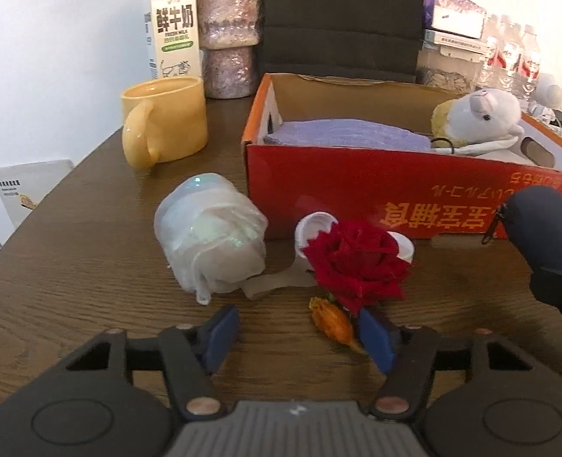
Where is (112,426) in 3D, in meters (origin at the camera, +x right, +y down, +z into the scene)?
(-0.033, 0.038, 0.047)

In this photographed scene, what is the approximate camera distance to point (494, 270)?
0.196 metres

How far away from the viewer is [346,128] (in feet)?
0.900

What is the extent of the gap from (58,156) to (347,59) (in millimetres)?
792

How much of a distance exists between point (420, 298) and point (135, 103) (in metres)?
0.303

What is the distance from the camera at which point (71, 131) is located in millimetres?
695

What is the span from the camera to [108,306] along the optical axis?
0.178 meters

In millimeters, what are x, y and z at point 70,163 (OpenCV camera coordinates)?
(-592, -182, 752)

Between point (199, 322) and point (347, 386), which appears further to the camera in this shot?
point (199, 322)

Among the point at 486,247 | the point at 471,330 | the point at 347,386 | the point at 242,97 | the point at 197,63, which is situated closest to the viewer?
the point at 347,386

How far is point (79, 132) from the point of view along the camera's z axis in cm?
69.6

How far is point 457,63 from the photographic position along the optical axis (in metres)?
0.441

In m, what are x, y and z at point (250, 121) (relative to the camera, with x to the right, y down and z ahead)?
(-0.021, -0.073, 0.211)

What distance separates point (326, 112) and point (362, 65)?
0.556 ft

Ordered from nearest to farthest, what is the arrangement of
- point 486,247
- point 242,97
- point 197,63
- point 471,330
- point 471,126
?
point 471,330, point 486,247, point 471,126, point 197,63, point 242,97

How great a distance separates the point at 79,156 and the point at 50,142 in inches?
4.49

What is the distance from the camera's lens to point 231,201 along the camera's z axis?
0.165 m

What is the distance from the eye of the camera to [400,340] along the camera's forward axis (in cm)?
9.5

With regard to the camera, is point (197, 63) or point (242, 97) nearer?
point (197, 63)

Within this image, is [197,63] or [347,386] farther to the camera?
[197,63]

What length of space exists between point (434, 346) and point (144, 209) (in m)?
0.247

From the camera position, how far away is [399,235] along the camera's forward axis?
0.208 m

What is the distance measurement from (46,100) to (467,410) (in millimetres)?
966
